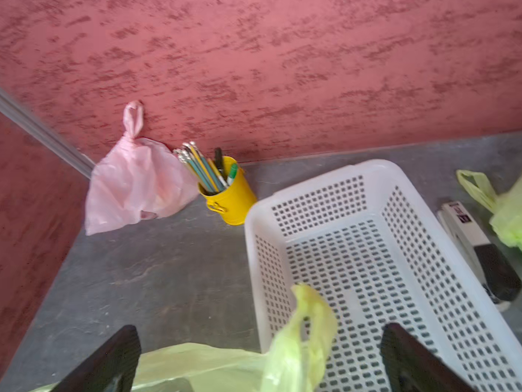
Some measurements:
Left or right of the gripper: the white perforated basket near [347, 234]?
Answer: right
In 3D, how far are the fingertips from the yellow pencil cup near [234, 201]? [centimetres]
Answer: 41.8
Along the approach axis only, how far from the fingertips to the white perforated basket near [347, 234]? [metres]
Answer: 0.330
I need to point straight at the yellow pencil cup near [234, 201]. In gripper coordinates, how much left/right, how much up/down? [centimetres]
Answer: left by 4.7 / down by 14.5
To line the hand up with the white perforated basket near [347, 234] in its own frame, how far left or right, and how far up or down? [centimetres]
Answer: right by 16.9 / down by 17.8
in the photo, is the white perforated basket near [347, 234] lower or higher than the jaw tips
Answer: higher
